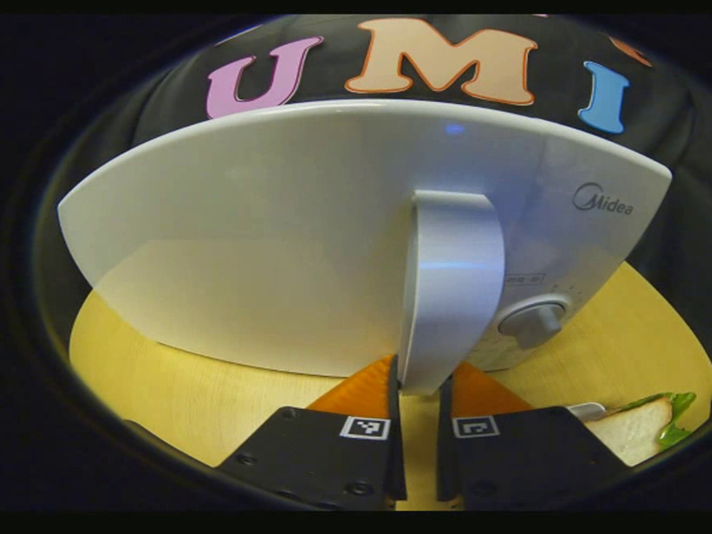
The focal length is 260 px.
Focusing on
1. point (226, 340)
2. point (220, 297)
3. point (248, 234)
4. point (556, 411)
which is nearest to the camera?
point (556, 411)

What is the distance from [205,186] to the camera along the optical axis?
0.290ft

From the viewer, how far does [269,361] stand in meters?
0.196

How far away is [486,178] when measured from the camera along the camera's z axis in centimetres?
7.3

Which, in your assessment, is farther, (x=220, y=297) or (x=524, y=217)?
(x=220, y=297)

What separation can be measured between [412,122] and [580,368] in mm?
298

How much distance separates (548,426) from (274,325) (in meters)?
0.151

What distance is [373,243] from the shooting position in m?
0.099

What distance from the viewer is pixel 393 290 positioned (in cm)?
11.5

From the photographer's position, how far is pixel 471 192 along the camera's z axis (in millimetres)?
78

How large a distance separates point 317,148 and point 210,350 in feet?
0.710

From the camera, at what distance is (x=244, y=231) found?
10.4cm

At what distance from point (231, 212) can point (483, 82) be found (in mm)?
513

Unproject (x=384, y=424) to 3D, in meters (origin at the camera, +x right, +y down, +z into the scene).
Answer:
(0.006, 0.063, 0.075)

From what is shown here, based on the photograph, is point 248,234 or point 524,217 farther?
point 248,234

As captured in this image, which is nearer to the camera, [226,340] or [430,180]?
[430,180]

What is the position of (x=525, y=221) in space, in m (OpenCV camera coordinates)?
(0.063, -0.020, 0.082)

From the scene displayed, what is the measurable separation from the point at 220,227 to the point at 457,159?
9.9 cm

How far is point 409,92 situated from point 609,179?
1.477ft

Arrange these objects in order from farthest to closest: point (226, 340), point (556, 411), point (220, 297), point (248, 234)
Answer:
point (226, 340) > point (220, 297) > point (248, 234) > point (556, 411)

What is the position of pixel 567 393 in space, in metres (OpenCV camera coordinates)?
(0.194, 0.144, 0.159)

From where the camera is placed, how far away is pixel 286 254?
11.0 cm

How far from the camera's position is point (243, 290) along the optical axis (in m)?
0.132
